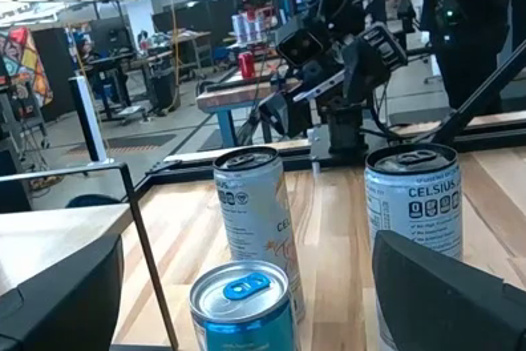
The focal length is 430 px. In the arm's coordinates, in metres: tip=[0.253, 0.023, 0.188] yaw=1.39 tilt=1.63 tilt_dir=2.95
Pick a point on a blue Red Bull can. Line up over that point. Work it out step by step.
Blue Red Bull can: at (246, 338)
Spot straight below the gripper: below the image
Error right in the image ~ -0.009 m
Error up in the image ~ 0.074 m
Image right, in the arm's axes = (cos(yaw), sin(yaw)) = (cos(1.39), sin(1.39)) = (0.180, 0.984)
Image up, in the arm's axes = (-sin(yaw), cos(yaw)) = (-0.984, 0.180)
Move = error right * image right + error up * image up = -0.009 * (0.180, 0.984) + 0.074 * (-0.984, 0.180) = (-0.074, 0.004) m
New position = tip + move = (0.253, 0.023) + (-0.074, 0.004) = (0.179, 0.027) m
Length of the move = sqrt((-0.074)**2 + 0.004**2) = 0.074 m
Already lined up (within 0.02 m)? 0.074 >= 0.02, so no
